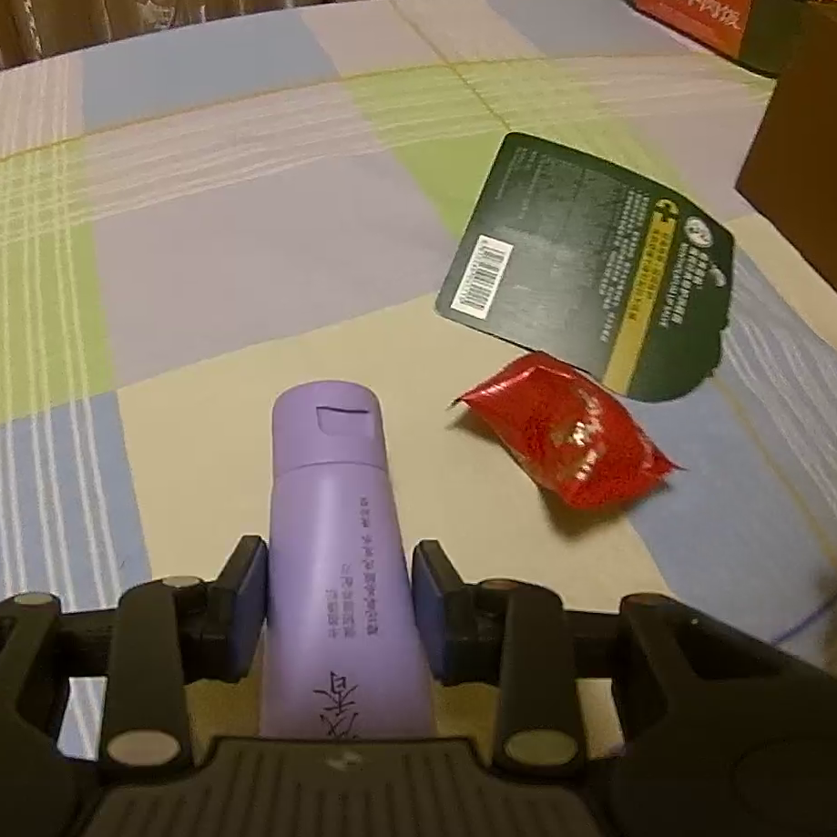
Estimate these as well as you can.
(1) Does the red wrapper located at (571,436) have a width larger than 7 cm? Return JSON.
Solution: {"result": false}
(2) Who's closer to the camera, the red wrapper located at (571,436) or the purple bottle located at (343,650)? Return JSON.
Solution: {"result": "purple bottle"}
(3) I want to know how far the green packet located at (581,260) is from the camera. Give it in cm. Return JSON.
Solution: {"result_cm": 25.0}
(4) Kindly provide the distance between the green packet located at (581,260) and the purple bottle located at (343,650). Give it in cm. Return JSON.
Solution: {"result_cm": 18.4}
